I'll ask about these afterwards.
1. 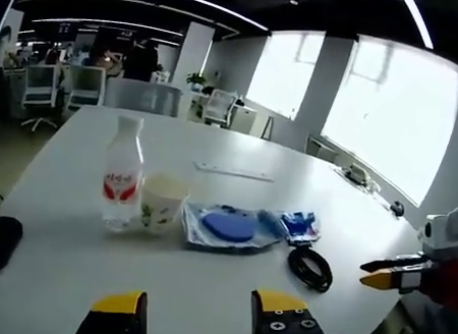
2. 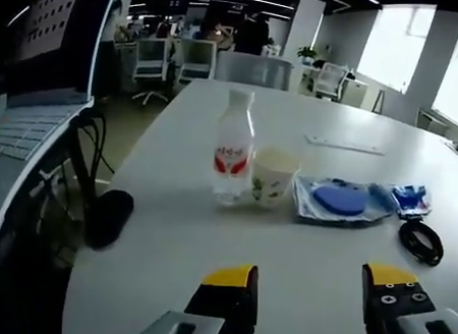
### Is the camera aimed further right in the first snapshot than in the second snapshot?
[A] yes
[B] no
A

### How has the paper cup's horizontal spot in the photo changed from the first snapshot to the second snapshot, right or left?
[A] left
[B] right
B

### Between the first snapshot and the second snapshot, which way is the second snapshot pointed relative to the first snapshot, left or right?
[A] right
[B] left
B

